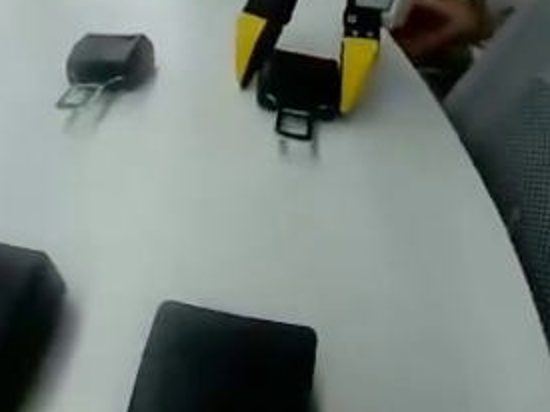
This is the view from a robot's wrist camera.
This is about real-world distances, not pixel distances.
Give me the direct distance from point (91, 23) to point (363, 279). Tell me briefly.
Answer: About 34.1 cm.
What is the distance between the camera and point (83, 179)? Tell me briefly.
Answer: Roughly 19.8 cm.
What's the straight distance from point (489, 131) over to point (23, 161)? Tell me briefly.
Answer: ~30.2 cm
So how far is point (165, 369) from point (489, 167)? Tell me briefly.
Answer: approx 25.4 cm
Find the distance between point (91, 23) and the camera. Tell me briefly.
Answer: 35.2 cm from the camera.
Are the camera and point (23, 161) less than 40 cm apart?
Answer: Yes.
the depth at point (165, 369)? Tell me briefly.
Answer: Close to 10.2 cm.
